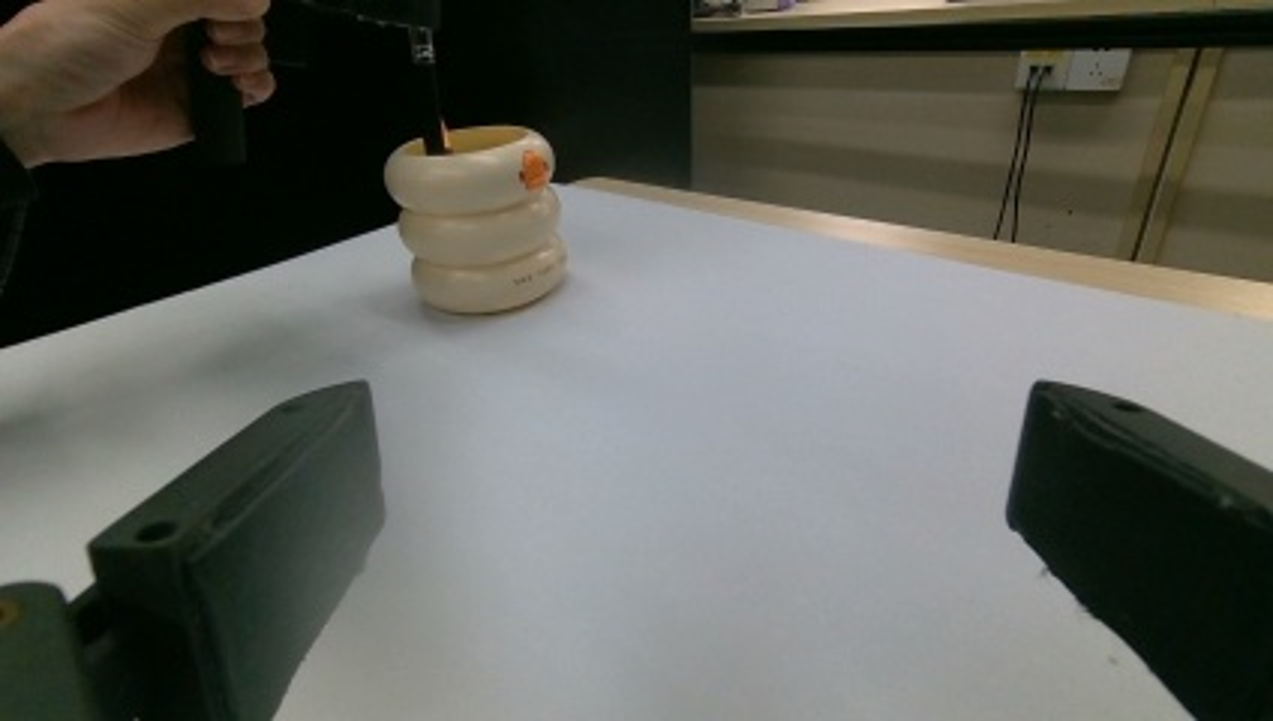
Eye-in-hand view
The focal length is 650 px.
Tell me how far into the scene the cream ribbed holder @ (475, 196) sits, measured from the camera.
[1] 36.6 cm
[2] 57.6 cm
1
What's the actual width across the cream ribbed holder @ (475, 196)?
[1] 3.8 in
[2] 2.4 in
1
